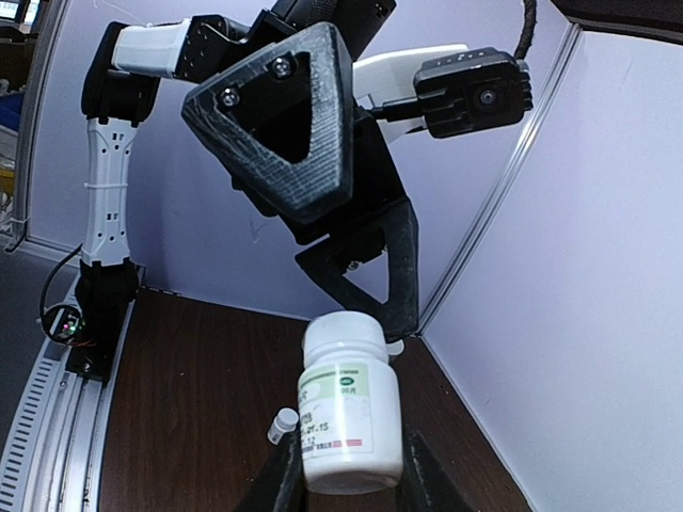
how far is it the spot at (225, 416) to the white labelled bottle at (350, 411)
(Unit: centimetres)
48.2
Estimate the distance that separates the spot at (118, 492) and the spot at (354, 413). (Unit: centimetres)
41.8
Say whether the spot at (575, 214) is located less than 40 cm from the camera that shot this. (Y/N)
N
I want the one farther from the camera, the white labelled bottle at (350, 411) or the spot at (263, 98).
spot at (263, 98)
quick q: the spot at (337, 43) farther from cam than the spot at (354, 413)? (Y/N)
Y
Now determine: the spot at (225, 416) or the spot at (118, 492), which is farther from the camera?
spot at (225, 416)
depth from camera for the spot at (566, 413)
(Unit: centimetres)
56.2
